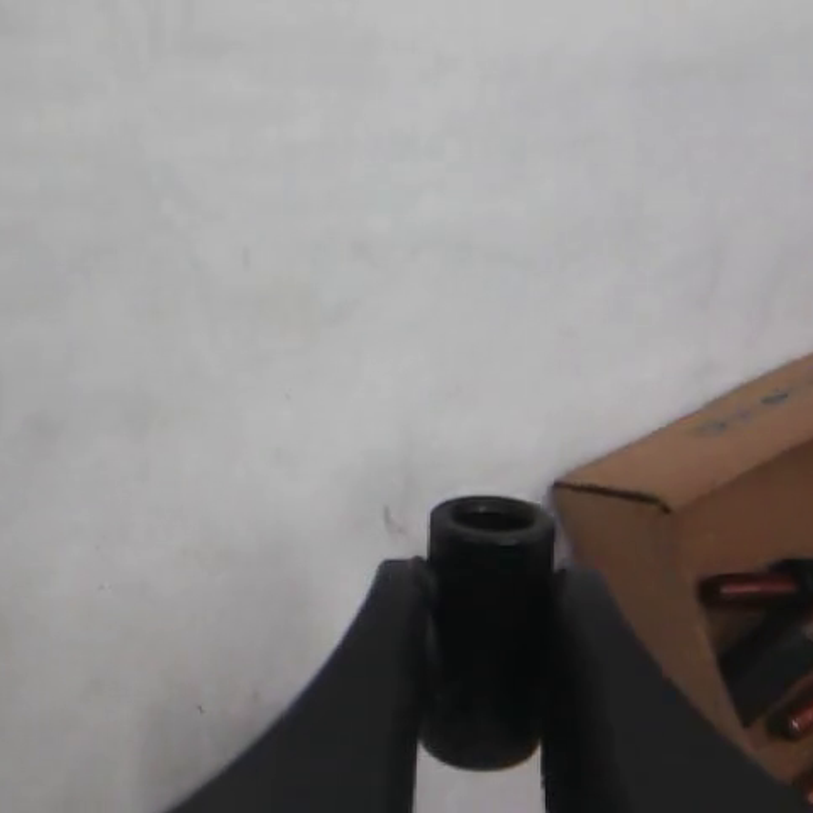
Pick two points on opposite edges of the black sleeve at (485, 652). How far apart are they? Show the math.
Physical size ≈ 3.6 cm
Edges: (479, 770), (494, 496)
Size in pixels = √((494 - 479)² + (770 - 496)²) = 274 px
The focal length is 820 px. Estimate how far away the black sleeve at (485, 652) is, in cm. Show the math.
Depth = focal length × physical size / size in pixels = 820 × 3.6 / 274 = 10.8 cm
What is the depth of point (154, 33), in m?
0.174
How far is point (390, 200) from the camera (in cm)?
19.7
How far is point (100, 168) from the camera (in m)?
0.172
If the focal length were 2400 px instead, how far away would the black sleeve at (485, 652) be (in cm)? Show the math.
Depth = focal length × physical size / size in pixels = 2400 × 3.6 / 274 = 31.5 cm
